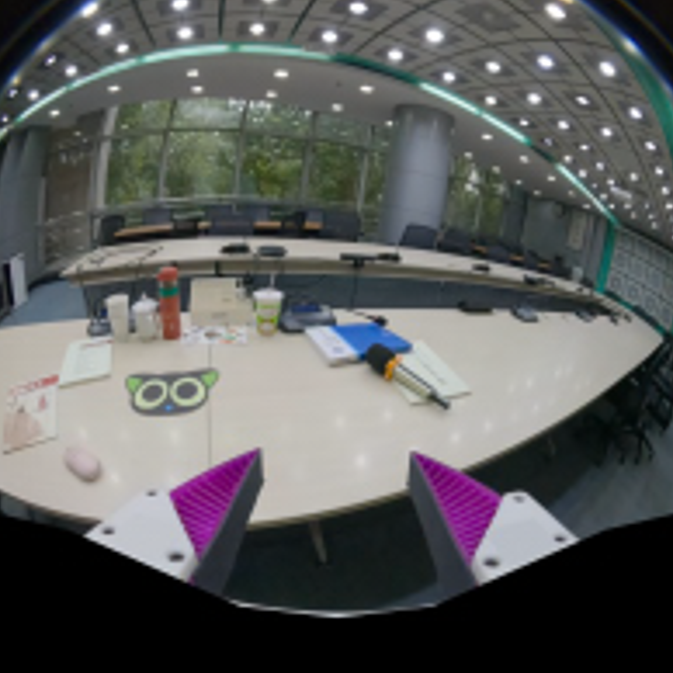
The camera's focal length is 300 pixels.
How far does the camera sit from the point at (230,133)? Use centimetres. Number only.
419.2
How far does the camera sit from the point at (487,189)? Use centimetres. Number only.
679.6
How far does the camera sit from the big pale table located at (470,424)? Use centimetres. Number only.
66.5
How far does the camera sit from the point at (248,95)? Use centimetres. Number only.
358.5
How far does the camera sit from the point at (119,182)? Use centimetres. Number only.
369.6
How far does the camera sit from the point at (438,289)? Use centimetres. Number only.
373.6
